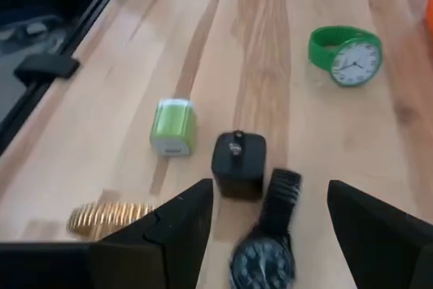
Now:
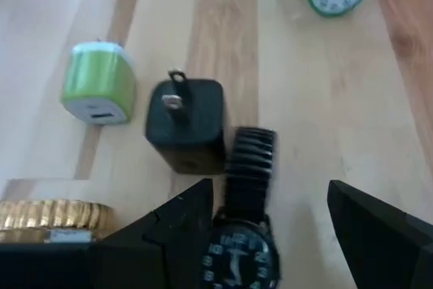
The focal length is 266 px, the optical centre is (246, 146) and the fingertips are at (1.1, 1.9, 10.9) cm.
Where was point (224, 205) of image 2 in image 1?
[258, 223]
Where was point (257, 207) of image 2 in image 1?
[283, 226]
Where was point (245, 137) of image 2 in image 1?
[278, 177]
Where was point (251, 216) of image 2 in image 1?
[277, 232]
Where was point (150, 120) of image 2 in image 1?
[215, 158]
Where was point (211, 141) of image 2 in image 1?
[255, 177]
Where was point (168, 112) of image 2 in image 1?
[229, 155]
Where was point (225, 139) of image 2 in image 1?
[264, 177]
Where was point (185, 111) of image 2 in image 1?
[240, 156]
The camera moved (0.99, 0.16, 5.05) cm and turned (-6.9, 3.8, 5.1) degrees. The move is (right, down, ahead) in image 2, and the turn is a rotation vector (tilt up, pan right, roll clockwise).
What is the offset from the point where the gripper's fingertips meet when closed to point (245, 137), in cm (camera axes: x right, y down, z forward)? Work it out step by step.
Same point in image 1: (278, 177)
Lens distortion: small
With the camera's turn undone = (278, 177) rotated by (6.9, -3.8, -5.1) degrees = (261, 143)
Parallax in x = 261 - 245 = 16 px
Pixels from centre = 261 - 246 = 15 px
Depth = (focal length * move right - pixels from centre * move ahead) / parallax = (266 * 0.99 - 15 * 5.05) / 16 = (263.34 - 75.75) / 16 = 187.59 / 16 = 11.7 cm
Right of the camera = (x - centre x) * depth / focal length = (245 - 246) * 11.7 / 266 = 0.0 cm
Down from the camera = (y - centre y) * depth / focal length = (137 - 146) * 11.7 / 266 = -0.4 cm
From the fingertips = (right, down, depth) - fingertips = (0.0, -0.4, 11.7) - (1.1, 1.9, 10.9) = (-1.1, -2.3, 0.8) cm
Is that point where the fingertips would close? no
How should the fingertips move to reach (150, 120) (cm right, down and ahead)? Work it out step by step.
Same point in image 1: (215, 158)
Lens distortion: small
With the camera's turn undone = (215, 158) rotated by (6.9, -3.8, -5.1) degrees = (197, 129)
Parallax in x = 197 - 150 = 47 px
Pixels from centre = 197 - 246 = -49 px
Depth = (focal length * move right - pixels from centre * move ahead) / parallax = (266 * 0.99 - (-49) * 5.05) / 47 = (263.34 - (-247.45)) / 47 = 510.79 / 47 = 10.9 cm
Right of the camera = (x - centre x) * depth / focal length = (150 - 246) * 10.9 / 266 = -3.9 cm
Down from the camera = (y - centre y) * depth / focal length = (120 - 146) * 10.9 / 266 = -1.1 cm
From the fingertips = (right, down, depth) - fingertips = (-3.9, -1.1, 10.9) - (1.1, 1.9, 10.9) = (-5.0, -3.0, 0.0) cm
Is that point where the fingertips would close? no
